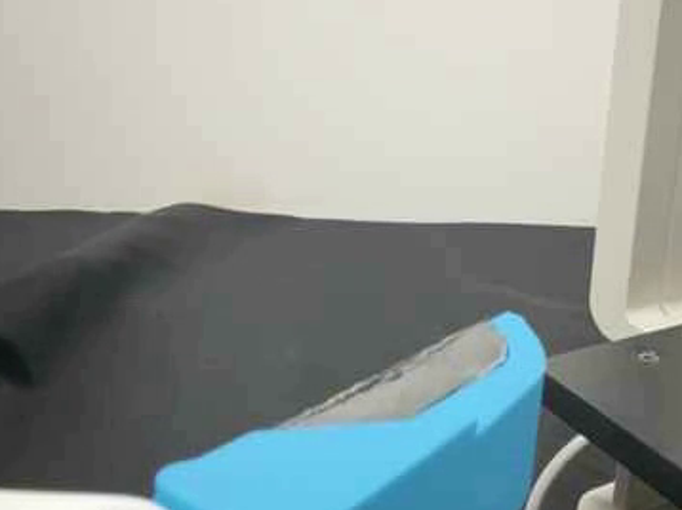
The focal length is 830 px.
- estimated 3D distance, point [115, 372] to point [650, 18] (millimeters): 507
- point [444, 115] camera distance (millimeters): 996
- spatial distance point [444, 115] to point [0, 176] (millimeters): 577
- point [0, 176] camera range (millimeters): 1117
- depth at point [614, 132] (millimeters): 315
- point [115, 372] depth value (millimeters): 670
